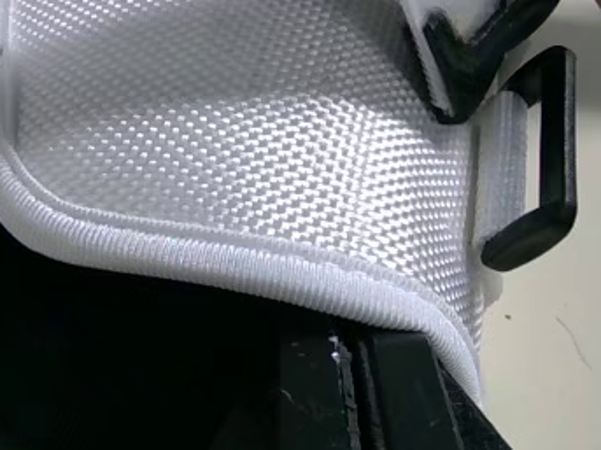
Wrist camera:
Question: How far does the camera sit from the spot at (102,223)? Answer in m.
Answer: 0.076 m.

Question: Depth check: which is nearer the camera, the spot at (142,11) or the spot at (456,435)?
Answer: The spot at (456,435).

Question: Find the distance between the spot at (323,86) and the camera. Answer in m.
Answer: 0.084 m.

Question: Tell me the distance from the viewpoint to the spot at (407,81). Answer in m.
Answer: 0.089 m.

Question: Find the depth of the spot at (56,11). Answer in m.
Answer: 0.099 m.

